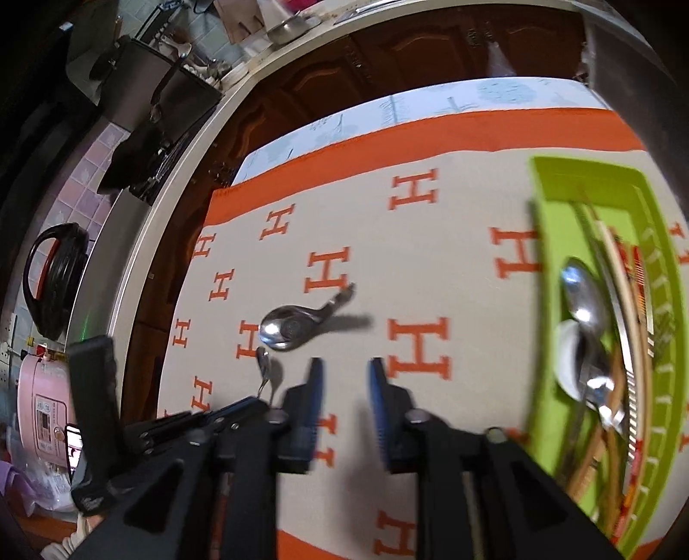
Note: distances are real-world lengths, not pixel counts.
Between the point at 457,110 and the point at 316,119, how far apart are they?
2.315 ft

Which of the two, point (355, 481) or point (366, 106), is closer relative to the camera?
point (355, 481)

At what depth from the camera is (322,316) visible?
22.7cm

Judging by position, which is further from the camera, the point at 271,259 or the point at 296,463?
the point at 271,259

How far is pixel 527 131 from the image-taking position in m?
0.194

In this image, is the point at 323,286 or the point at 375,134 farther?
the point at 375,134

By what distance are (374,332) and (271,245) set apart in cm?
17.5

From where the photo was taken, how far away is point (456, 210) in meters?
0.207

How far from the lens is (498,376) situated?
14.9 cm

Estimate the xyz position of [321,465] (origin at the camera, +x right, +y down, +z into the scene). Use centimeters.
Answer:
(-2.0, 13.8, 18.3)

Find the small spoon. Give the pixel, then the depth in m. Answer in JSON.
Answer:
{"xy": [265, 366], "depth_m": 0.241}

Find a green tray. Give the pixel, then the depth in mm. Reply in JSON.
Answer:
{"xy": [547, 181], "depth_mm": 148}

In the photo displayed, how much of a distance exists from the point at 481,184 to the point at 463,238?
0.204 feet

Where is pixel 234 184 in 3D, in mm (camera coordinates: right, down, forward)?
(-221, -223, 458)

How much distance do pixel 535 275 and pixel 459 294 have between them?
0.062 meters

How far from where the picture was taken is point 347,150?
1.014ft

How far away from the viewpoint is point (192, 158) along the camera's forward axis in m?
0.464

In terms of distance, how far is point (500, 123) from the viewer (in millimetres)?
213

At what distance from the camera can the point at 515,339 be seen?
0.152m
